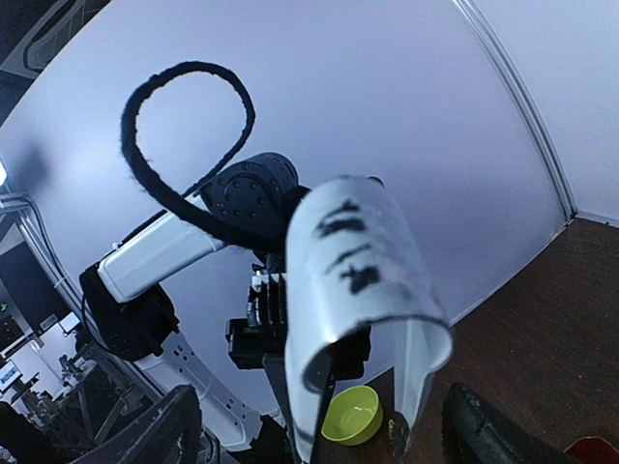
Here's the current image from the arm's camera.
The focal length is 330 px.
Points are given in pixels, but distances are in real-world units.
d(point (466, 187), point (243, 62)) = 477mm.
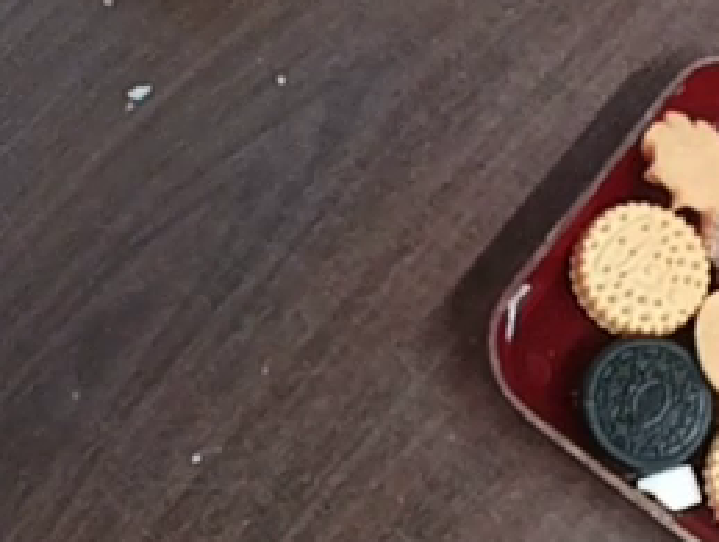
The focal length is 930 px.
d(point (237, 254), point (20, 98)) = 115mm.
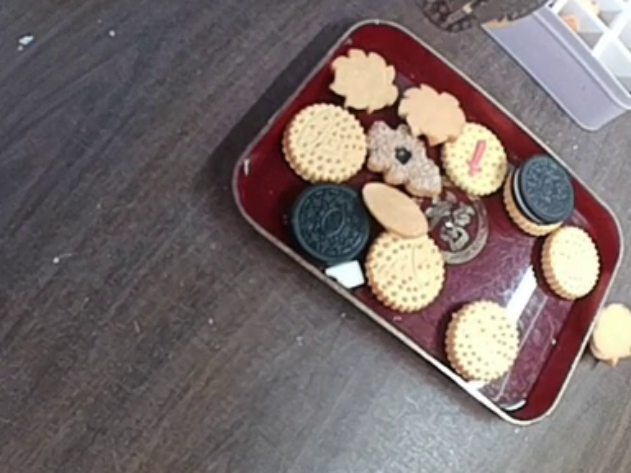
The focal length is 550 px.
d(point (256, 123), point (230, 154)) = 26mm.
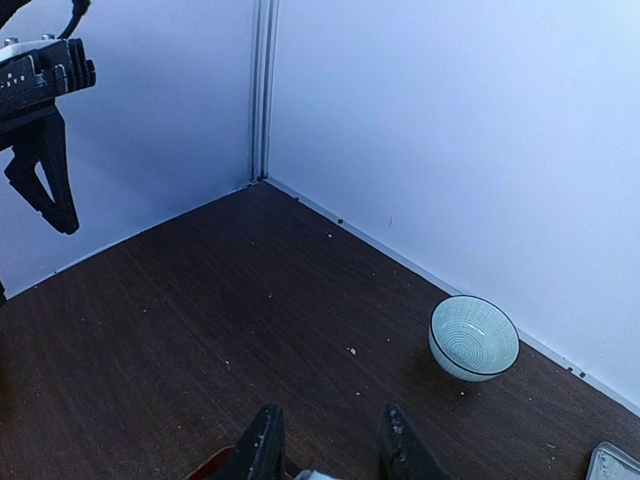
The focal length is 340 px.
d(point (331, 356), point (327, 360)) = 7mm.
